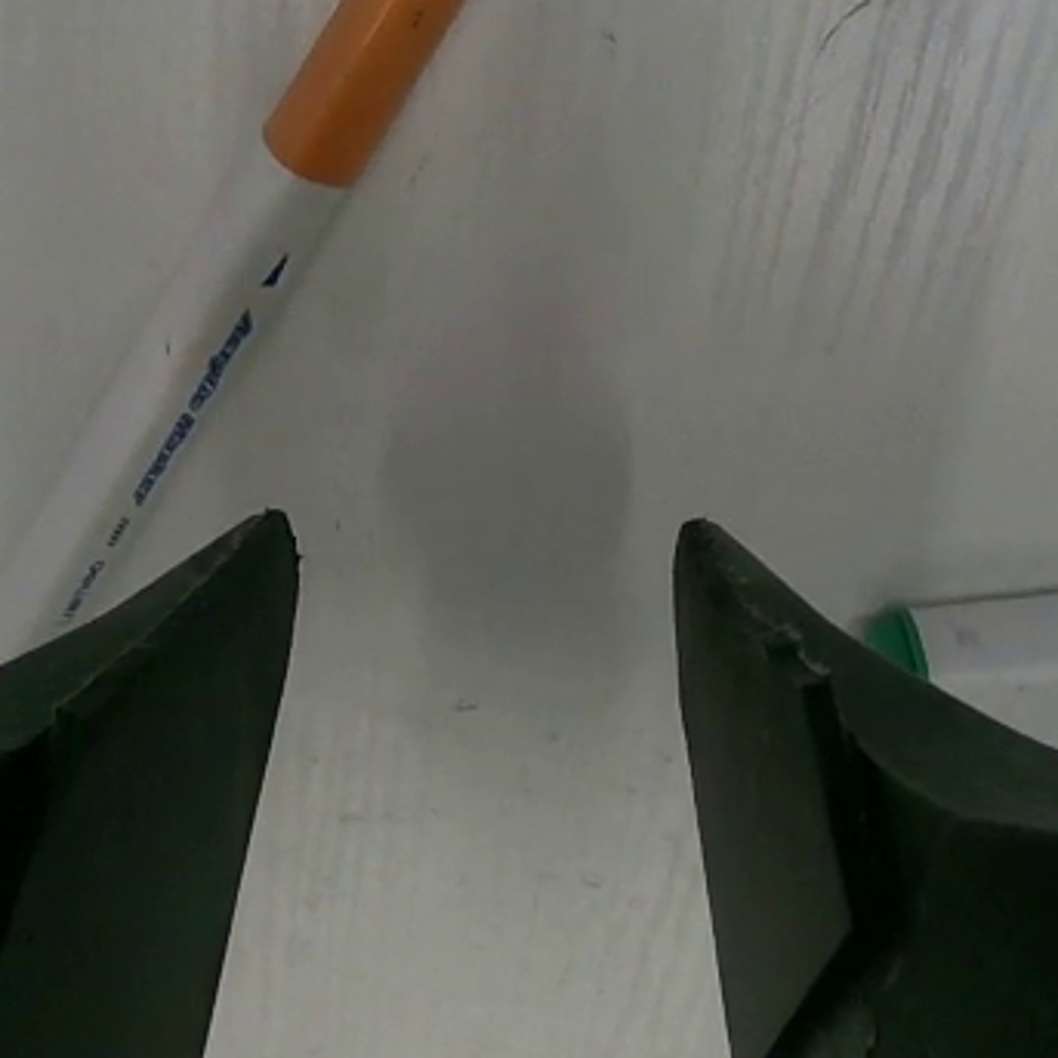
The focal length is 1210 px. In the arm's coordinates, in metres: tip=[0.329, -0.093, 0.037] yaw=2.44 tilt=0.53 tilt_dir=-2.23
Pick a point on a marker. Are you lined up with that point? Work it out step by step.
Marker: pixel (276, 202)
Spot straight below the gripper: (495, 469)
Gap right in the image ≈ -0.027 m
Gap up in the image ≈ 0.040 m
Image right, in the arm's axes = (cos(yaw), sin(yaw)) = (cos(2.44), sin(2.44)) = (-0.764, 0.645)
Image up, in the arm's axes = (-sin(yaw), cos(yaw)) = (-0.645, -0.764)
Move = gap right × image right + gap up × image up = -0.027 × (-0.764, 0.645) + 0.040 × (-0.645, -0.764) = (-0.005, -0.048) m
Target = tip + move = (0.329, -0.093) + (-0.005, -0.048) = (0.324, -0.141) m
Distance to move = √((-0.005)² + (-0.048)²) = 0.048 m
Lined up (within 0.02 m)? 0.048 ≥ 0.02, so no
